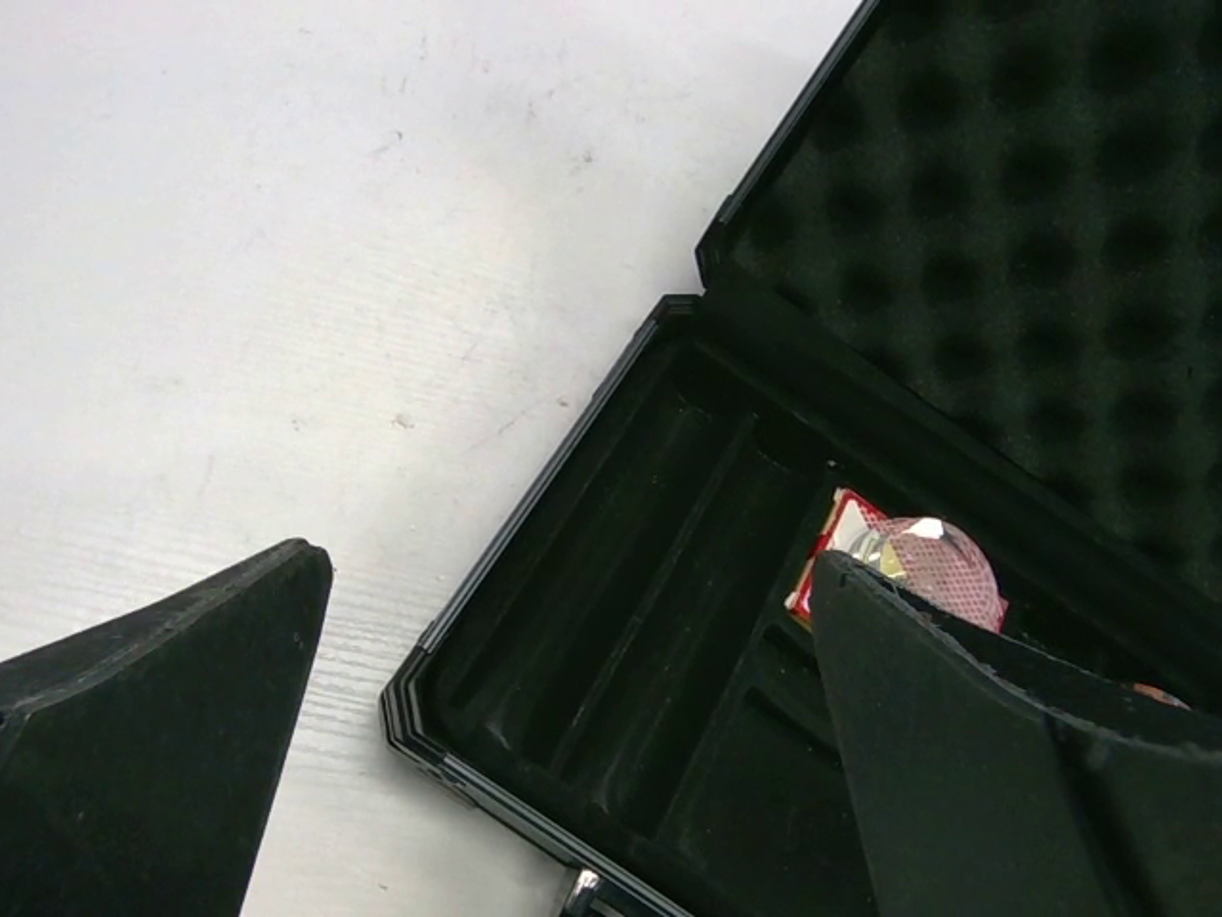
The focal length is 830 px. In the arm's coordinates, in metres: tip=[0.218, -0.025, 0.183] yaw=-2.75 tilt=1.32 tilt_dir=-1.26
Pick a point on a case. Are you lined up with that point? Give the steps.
Case: at (1045, 323)
Spot straight below the gripper: (449, 687)
Gap right in the image ≈ 0.225 m
Gap up in the image ≈ 0.153 m
Image right, in the arm's axes = (cos(yaw), sin(yaw)) = (cos(-2.75), sin(-2.75)) = (-0.924, -0.382)
Image up, in the arm's axes = (-sin(yaw), cos(yaw)) = (0.382, -0.924)
Move = gap right × image right + gap up × image up = 0.225 × (-0.924, -0.382) + 0.153 × (0.382, -0.924) = (-0.149, -0.227) m
Target = tip + move = (0.218, -0.025) + (-0.149, -0.227) = (0.069, -0.252) m
Distance to move = √((-0.149)² + (-0.227)²) = 0.272 m
Lined up (within 0.02 m)? 0.272 ≥ 0.02, so no
